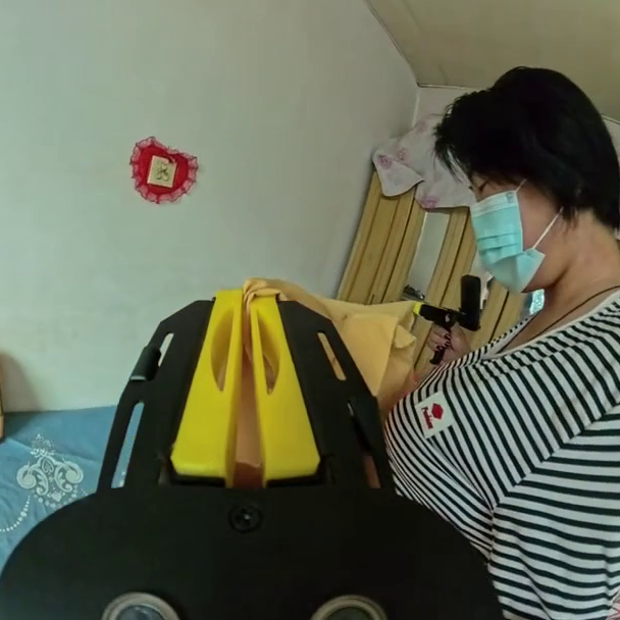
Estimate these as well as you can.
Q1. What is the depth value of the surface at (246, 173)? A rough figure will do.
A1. Roughly 178 centimeters.

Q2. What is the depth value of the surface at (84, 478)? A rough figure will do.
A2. Roughly 94 centimeters.

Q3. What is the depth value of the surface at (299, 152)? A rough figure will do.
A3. Roughly 208 centimeters.

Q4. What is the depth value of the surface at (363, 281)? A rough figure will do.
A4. Roughly 286 centimeters.

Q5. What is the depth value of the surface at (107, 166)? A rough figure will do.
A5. Roughly 107 centimeters.

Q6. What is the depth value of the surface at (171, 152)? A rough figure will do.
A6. Roughly 132 centimeters.

